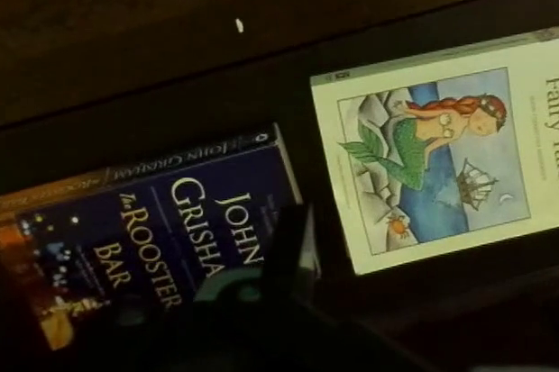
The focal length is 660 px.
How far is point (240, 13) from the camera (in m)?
0.416
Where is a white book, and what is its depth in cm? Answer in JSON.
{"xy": [465, 150], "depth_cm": 43.4}
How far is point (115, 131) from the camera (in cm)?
43.6
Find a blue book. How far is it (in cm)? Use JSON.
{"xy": [149, 204], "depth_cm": 40.7}
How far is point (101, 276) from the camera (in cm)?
42.3
